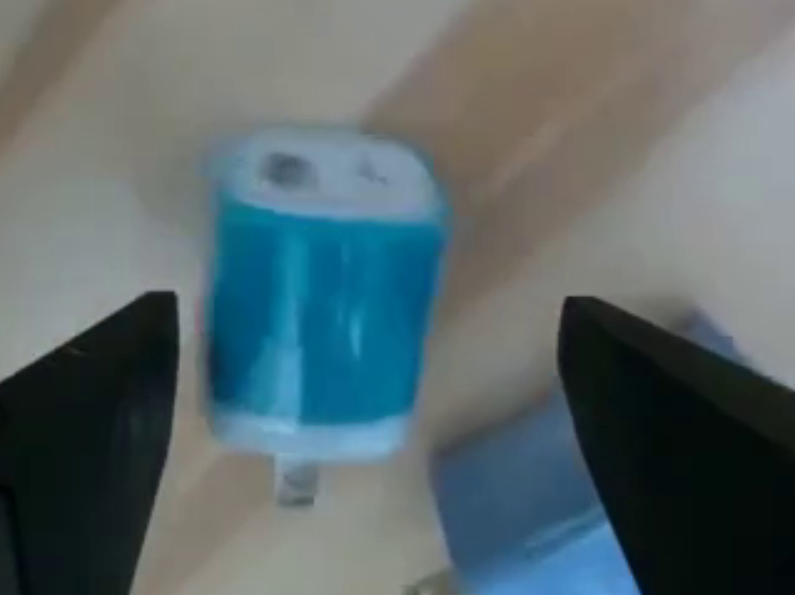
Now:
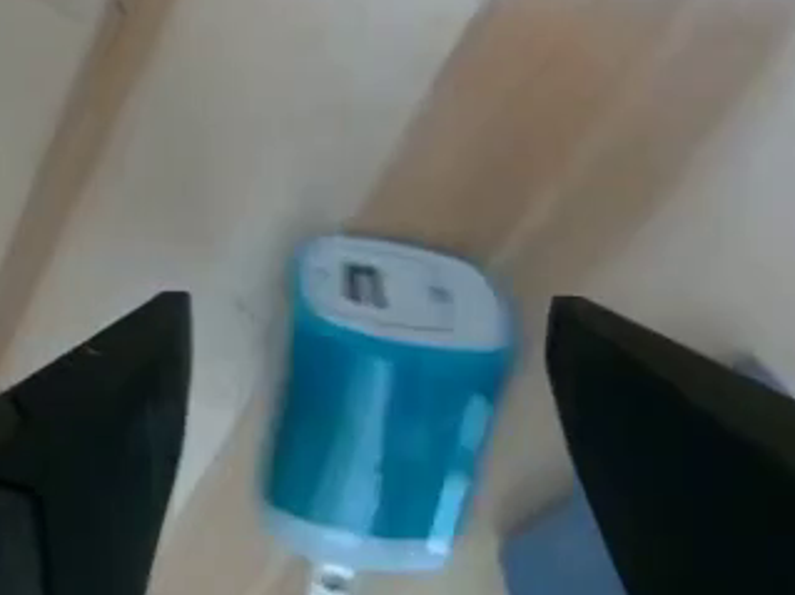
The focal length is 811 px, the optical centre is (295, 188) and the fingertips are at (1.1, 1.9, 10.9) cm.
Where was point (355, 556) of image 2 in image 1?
[300, 446]
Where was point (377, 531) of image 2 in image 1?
[318, 418]
